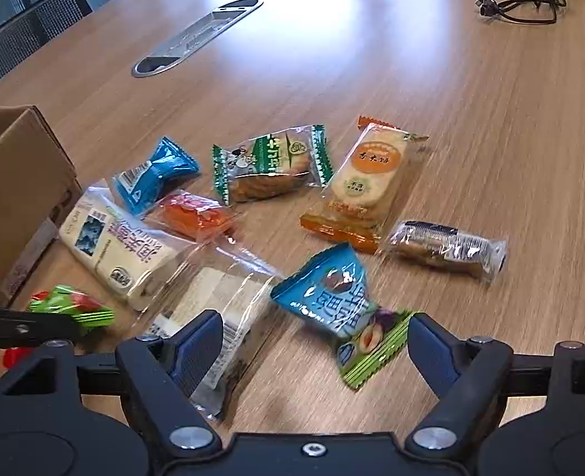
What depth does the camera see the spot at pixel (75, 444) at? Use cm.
Estimated at 5.2 cm.

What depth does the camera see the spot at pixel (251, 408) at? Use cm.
Estimated at 19.3 cm.

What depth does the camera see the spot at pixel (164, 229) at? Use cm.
Estimated at 27.4 cm.

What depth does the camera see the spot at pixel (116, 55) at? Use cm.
Estimated at 57.1 cm.

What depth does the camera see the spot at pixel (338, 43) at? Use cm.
Estimated at 41.9 cm.

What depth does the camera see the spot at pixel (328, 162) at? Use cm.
Estimated at 27.3 cm.

